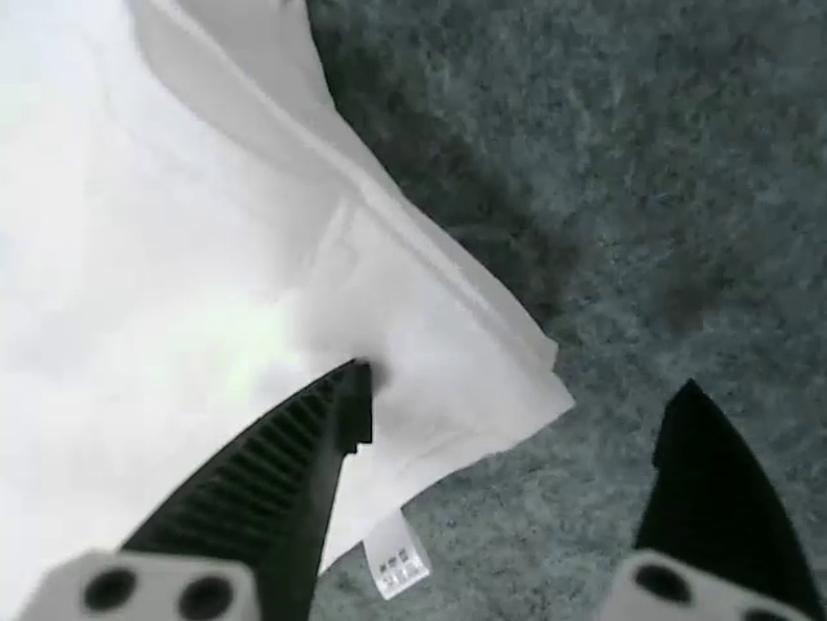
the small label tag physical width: 14 mm
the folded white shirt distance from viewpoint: 129 mm
